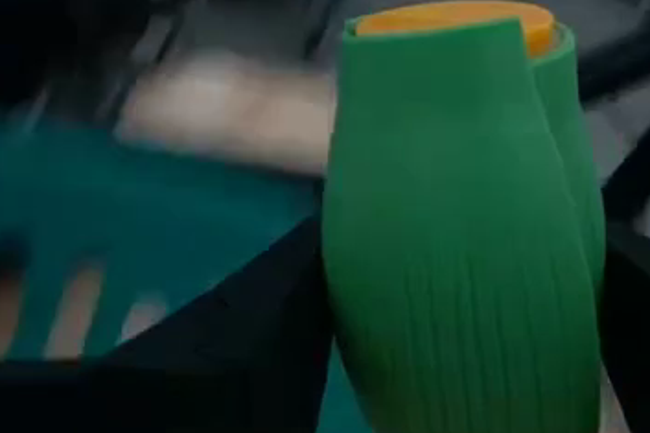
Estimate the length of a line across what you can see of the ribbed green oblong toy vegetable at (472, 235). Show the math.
True size ≈ 4.2 cm
Endpoints: (321, 235), (604, 235)
Size in pixels = 604 − 321 = 283 px
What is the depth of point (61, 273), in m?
0.27
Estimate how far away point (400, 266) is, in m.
0.08
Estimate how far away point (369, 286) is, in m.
0.08
